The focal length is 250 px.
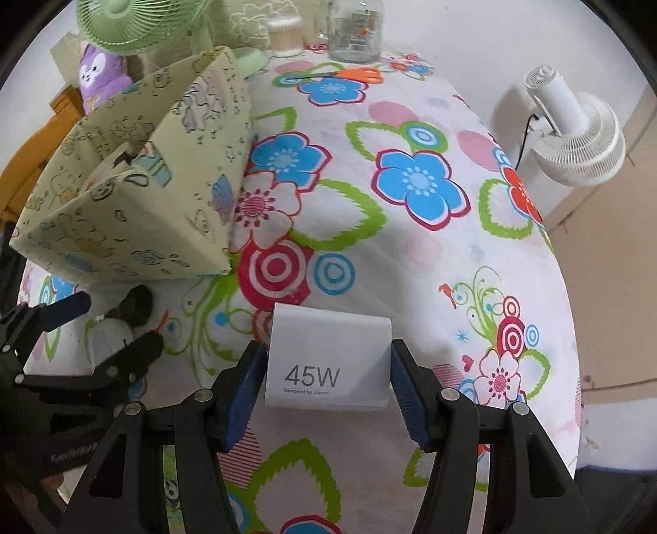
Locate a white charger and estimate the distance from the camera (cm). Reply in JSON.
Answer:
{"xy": [328, 362], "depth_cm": 10.3}

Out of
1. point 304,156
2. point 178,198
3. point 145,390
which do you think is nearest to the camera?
point 178,198

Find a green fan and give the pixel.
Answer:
[136,24]

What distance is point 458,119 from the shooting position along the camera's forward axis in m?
0.216

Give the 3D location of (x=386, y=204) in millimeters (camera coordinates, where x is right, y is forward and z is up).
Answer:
(43, 173, 55)

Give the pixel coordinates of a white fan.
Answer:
[575, 131]

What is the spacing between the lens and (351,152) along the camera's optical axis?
0.193 metres

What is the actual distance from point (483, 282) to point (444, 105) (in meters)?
0.230

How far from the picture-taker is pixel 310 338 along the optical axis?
104 millimetres

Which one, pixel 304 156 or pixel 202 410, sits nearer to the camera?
pixel 202 410

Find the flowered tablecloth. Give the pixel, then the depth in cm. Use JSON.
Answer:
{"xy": [410, 255], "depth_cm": 15.9}

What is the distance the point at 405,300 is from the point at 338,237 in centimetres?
6.0

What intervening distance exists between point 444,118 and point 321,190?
0.179 m

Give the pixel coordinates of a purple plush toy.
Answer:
[100, 74]

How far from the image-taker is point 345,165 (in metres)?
0.188

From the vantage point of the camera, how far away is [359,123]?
0.208m

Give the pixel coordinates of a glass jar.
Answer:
(354, 32)

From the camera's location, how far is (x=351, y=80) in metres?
0.247

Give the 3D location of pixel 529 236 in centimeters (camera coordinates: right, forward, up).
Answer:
(17.3, 16.2, 3.8)

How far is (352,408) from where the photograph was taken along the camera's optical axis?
10.1 cm

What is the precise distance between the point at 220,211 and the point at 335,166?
9.8cm

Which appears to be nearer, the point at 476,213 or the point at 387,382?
the point at 387,382

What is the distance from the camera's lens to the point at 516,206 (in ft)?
0.567
